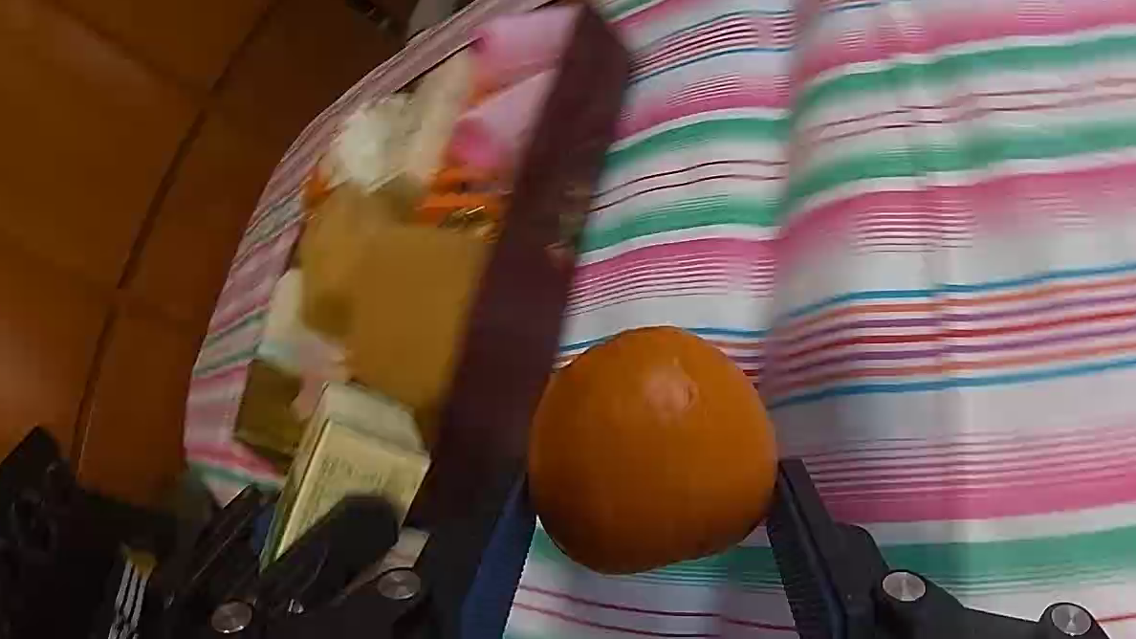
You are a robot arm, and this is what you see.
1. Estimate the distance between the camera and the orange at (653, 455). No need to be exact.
10 centimeters, roughly.
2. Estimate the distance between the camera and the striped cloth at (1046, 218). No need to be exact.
16 centimeters, roughly.
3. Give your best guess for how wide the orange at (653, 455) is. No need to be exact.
About 5 centimeters.
